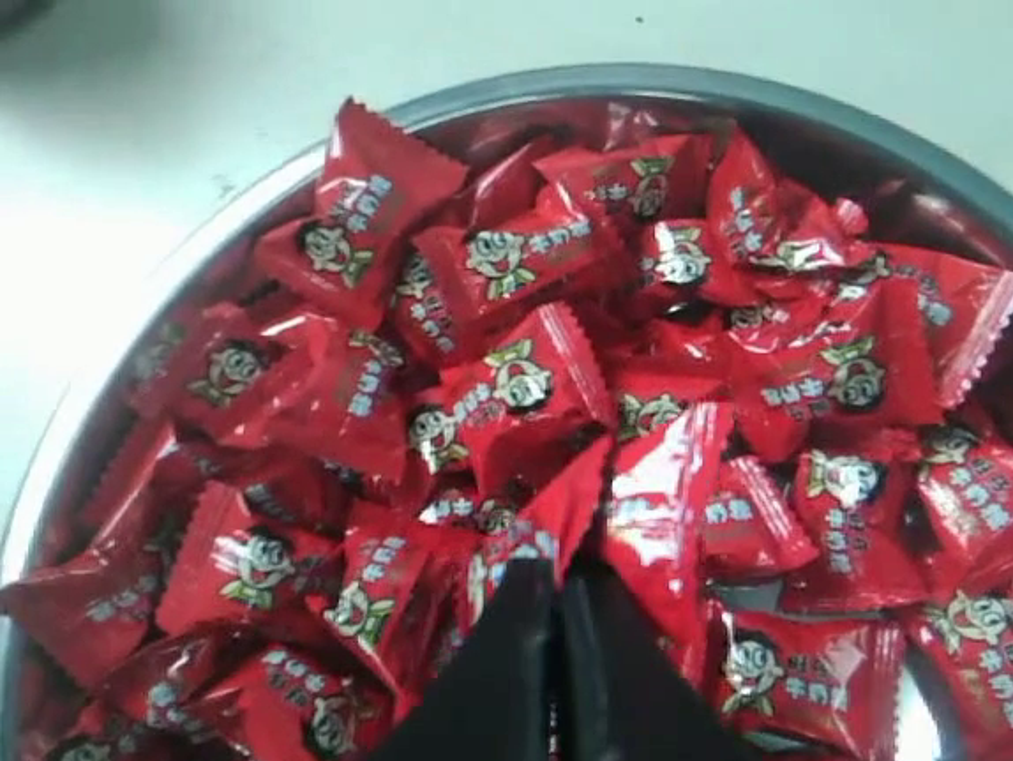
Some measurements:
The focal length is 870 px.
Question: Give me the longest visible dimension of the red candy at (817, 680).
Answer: 1.4 inches

